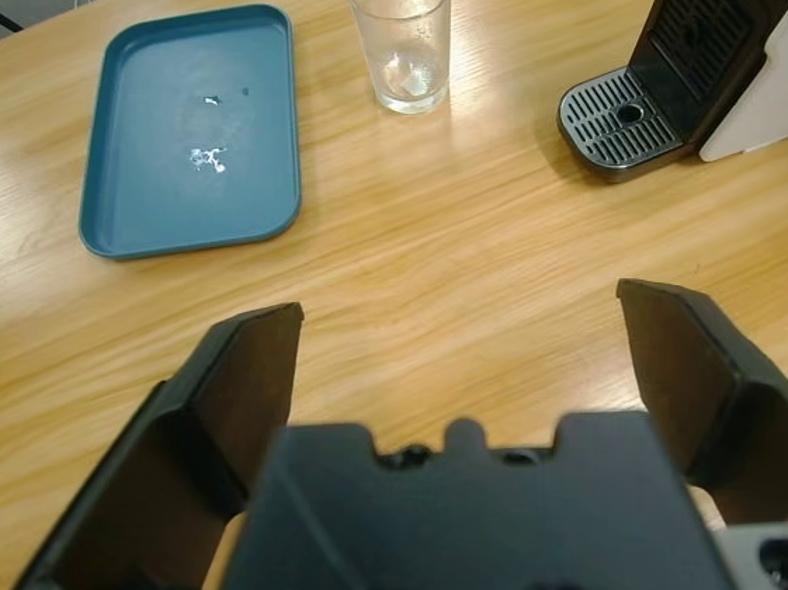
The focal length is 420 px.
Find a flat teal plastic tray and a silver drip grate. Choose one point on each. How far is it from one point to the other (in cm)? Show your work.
Flat teal plastic tray: at (191, 127), depth ~ 34.8 cm
Silver drip grate: at (621, 118), depth ~ 32.4 cm
Offset in the image plane ~ 35.0 cm
Depth offset = 34.8 - 32.4 = 2.4 cm
Distance = sqrt(offset in the image plane**2 + depth offset**2) = sqrt(35.0**2 + 2.4**2) = 35.1 cm
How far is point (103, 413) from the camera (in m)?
0.285
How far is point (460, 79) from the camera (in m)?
0.364
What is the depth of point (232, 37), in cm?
37.5
